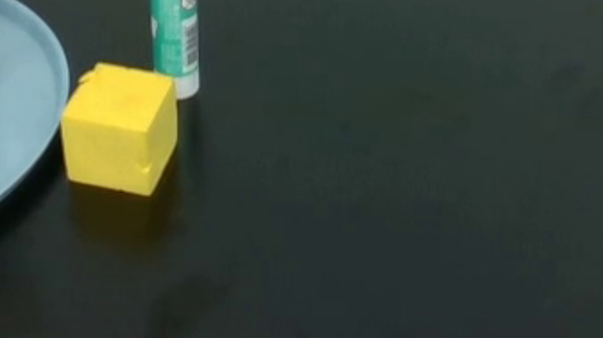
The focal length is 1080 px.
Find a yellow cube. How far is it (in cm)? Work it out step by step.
Location: (118, 122)
Endpoints: (108, 186), (130, 70)
Size in pixels = √((130 - 108)² + (186 - 70)²) = 118 px
Physical size ≈ 3.9 cm
Depth = focal length × physical size / size in pixels = 1080 × 3.9 / 118 = 35.7 cm
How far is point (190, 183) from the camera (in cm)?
36.5
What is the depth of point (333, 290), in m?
0.334
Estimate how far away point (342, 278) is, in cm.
33.8
